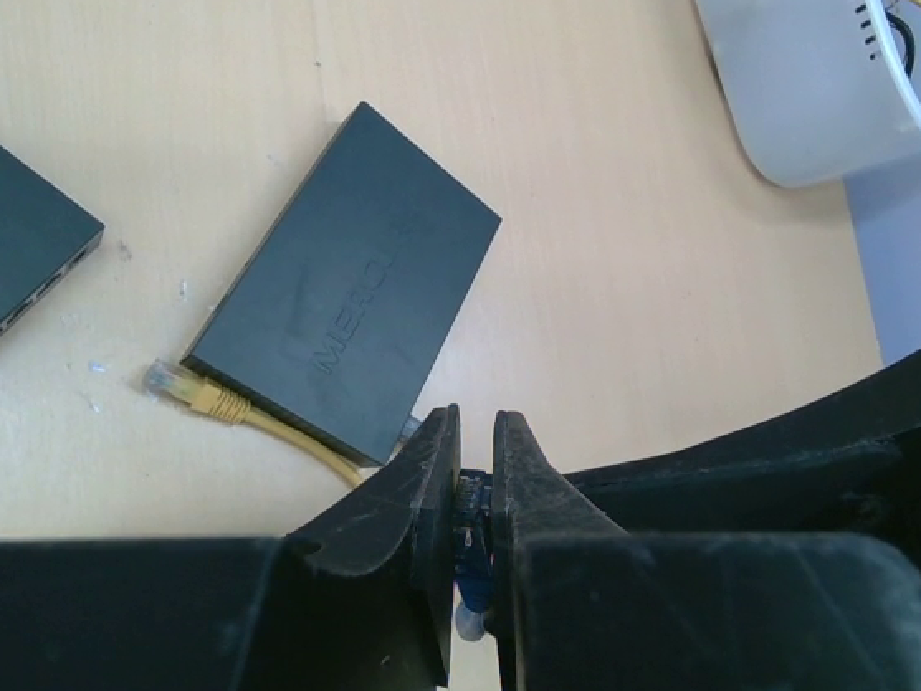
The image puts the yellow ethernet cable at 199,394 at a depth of 0.268 m.
